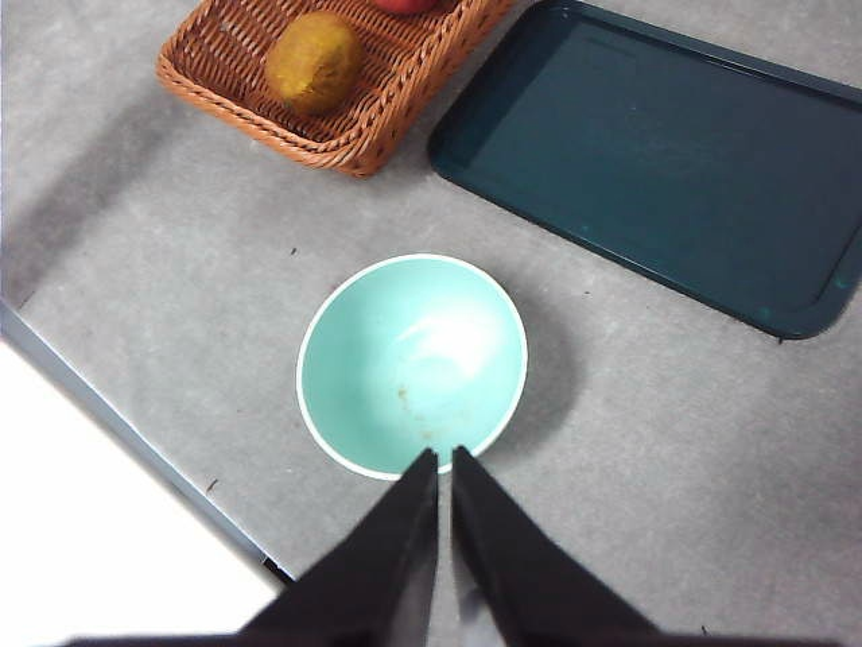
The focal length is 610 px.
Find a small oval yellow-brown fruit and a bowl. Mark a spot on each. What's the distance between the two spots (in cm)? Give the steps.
Small oval yellow-brown fruit: at (315, 57), depth ~ 40.4 cm
Bowl: at (411, 364), depth ~ 36.2 cm
Gap across the image ~ 21.1 cm
Depth gap = 40.4 - 36.2 = 4.2 cm
Total distance = sqrt(gap across the image**2 + depth gap**2) = sqrt(21.1**2 + 4.2**2) = 21.5 cm
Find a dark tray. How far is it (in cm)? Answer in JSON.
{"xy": [692, 161], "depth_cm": 36.9}
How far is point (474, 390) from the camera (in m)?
0.348
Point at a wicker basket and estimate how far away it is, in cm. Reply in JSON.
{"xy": [210, 61], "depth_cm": 44.8}
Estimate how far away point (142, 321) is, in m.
0.419
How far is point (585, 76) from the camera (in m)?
0.411
